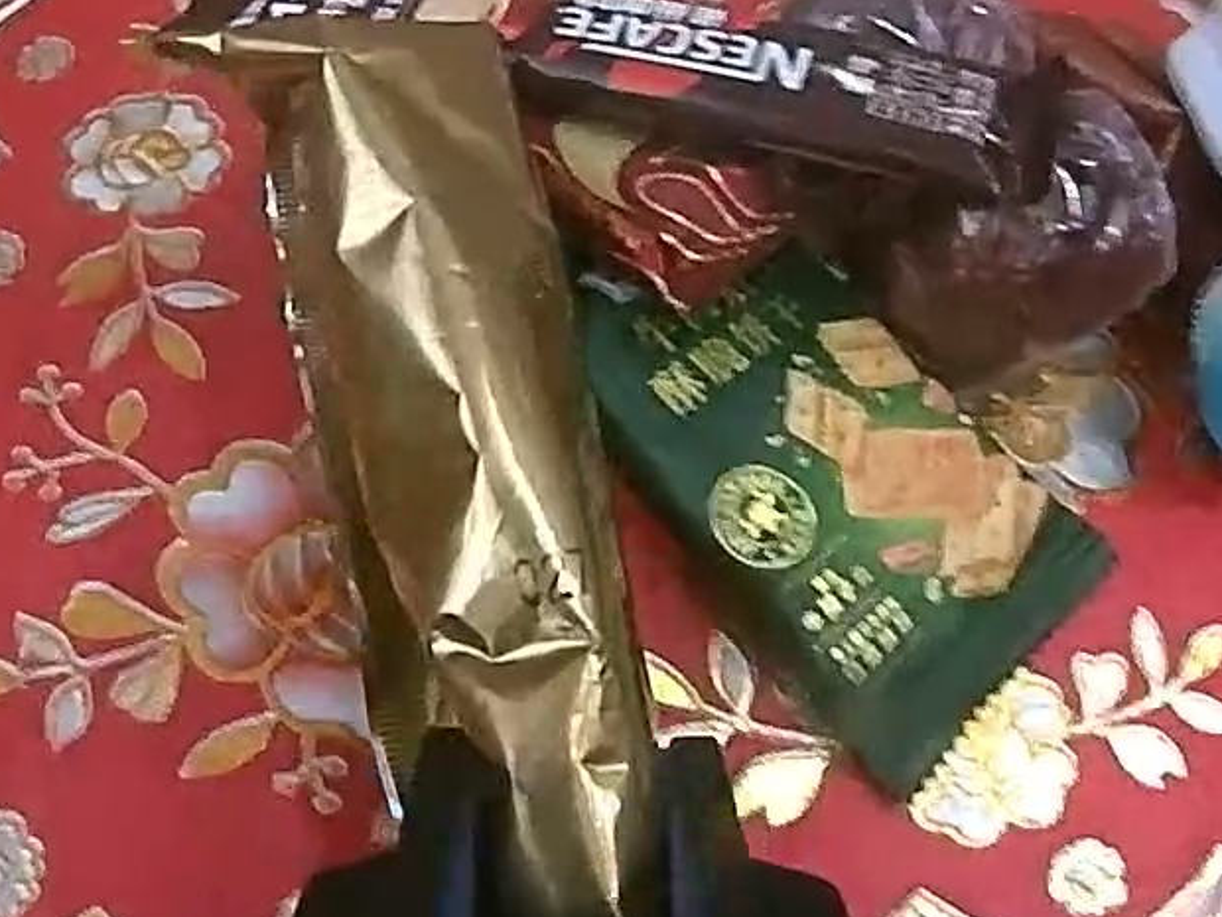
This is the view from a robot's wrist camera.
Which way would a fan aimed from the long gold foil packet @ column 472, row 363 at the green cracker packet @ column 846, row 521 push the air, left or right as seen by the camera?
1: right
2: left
1
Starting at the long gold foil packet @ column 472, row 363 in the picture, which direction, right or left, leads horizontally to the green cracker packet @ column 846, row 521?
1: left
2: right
2
